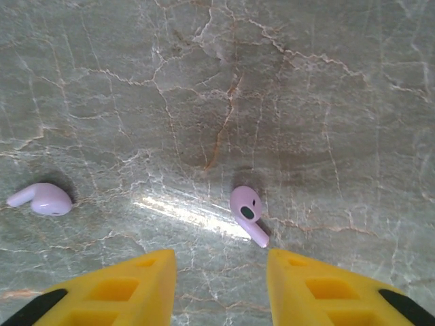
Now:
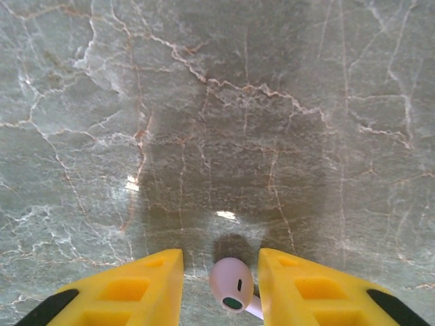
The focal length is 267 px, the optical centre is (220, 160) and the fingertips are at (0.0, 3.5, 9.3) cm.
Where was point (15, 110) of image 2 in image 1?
[144, 72]
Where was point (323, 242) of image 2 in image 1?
[362, 181]
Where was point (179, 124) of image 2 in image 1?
[261, 83]
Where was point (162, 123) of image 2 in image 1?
[248, 82]
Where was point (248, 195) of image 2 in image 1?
[306, 140]
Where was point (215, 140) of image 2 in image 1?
[285, 96]
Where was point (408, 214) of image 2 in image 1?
[429, 157]
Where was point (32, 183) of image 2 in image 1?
[143, 130]
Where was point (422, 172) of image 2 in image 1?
out of view
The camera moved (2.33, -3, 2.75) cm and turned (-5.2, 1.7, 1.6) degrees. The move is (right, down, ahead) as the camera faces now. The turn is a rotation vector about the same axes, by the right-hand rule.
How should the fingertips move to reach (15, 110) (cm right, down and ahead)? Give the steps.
Same point in image 1: (144, 72)
Lens distortion: small
Corrected for the turn = (144, 72) rotated by (5.2, -1.7, -1.6) degrees = (130, 46)
Parallax in x = 130 - 15 = 115 px
Pixels from centre = 130 - 220 = -90 px
Depth = (focal length * move right - pixels from centre * move ahead) / parallax = (267 * 2.33 - (-90) * 2.75) / 115 = (622.11 - (-247.5)) / 115 = 869.61 / 115 = 7.6 cm
Right of the camera = (x - centre x) * depth / focal length = (15 - 220) * 7.6 / 267 = -5.8 cm
Down from the camera = (y - centre y) * depth / focal length = (110 - 160) * 7.6 / 267 = -1.4 cm
Offset = (right, down, depth) - fingertips = (-5.8, -1.4, 7.6) - (0.0, 3.5, 9.3) = (-5.8, -4.9, -1.7) cm
Between the fingers? no
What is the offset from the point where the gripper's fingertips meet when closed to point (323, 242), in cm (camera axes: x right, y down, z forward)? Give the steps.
Same point in image 1: (362, 181)
Lens distortion: small
Corrected for the turn = (362, 181) rotated by (5.2, -1.7, -1.6) degrees = (352, 153)
Parallax in y = 153 - 242 = -89 px
Pixels from centre = 153 - 160 = -7 px
Depth = (focal length * move down - pixels from centre * move ahead) / parallax = (267 * (-3) - (-7) * 2.75) / (-89) = (-801 - (-19.25)) / (-89) = -781.75 / (-89) = 8.8 cm
Right of the camera = (x - centre x) * depth / focal length = (323 - 220) * 8.8 / 267 = 3.4 cm
Down from the camera = (y - centre y) * depth / focal length = (242 - 160) * 8.8 / 267 = 2.7 cm
Offset = (right, down, depth) - fingertips = (3.4, 2.7, 8.8) - (0.0, 3.5, 9.3) = (3.4, -0.8, -0.5) cm
Between the fingers? maybe
